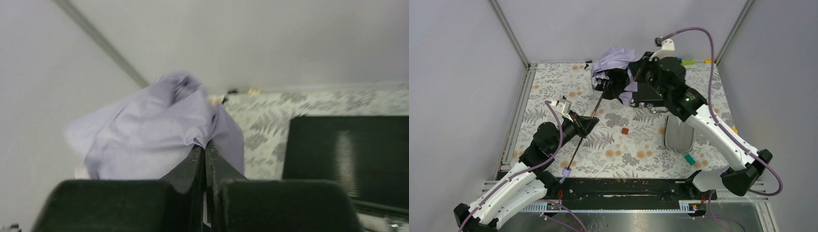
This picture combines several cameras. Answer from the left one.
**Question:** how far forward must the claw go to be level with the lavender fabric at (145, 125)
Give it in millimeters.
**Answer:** Roughly 22 mm ahead of the tips.

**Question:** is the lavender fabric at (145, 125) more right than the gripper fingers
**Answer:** no

